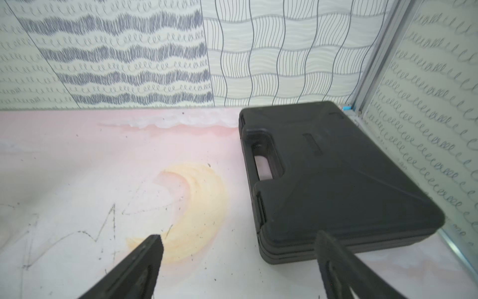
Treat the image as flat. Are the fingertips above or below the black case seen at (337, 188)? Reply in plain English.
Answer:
The fingertips appear below the black case seen at (337, 188) in the image.
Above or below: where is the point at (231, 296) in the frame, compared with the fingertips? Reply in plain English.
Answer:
The point at (231, 296) appears below the fingertips in the frame.
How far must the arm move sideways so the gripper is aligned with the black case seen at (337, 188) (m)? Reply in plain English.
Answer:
Laterally, the black case seen at (337, 188) lies away from the gripper tips by 0.113 m right.
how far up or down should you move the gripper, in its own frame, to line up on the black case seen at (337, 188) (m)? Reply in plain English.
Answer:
For the arm to point straight at the black case seen at (337, 188), its up/down shift in the tool frame is 0.037 m down.
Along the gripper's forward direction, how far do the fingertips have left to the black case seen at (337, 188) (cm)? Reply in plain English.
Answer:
The forward offset of the black case seen at (337, 188) from the gripper's fingertips along the tool axis is 8.8 cm.
